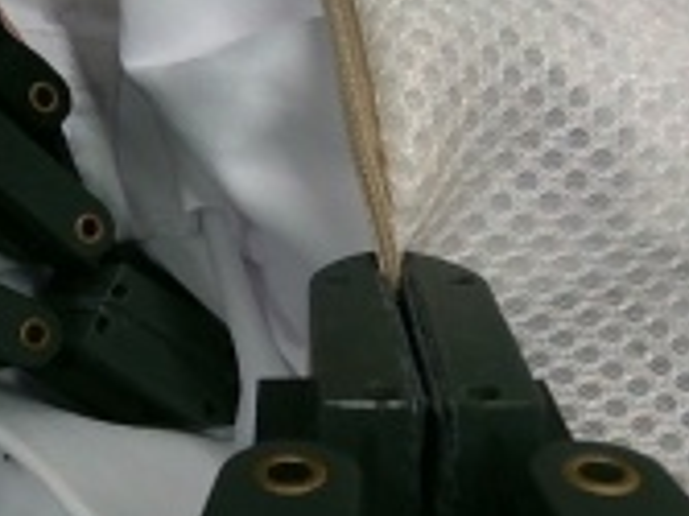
Question: how far behind pixel (x=344, y=328), depth-wise, is pixel (x=488, y=30) (centimeters)?
Answer: 4.5 cm.

Question: Quick one: depth of pixel (x=51, y=229) (centimeters)?
Answer: 13.9 cm.

Question: Give the depth of pixel (x=278, y=183) relative to the camera. Answer in centimeters.
Answer: 13.4 cm.

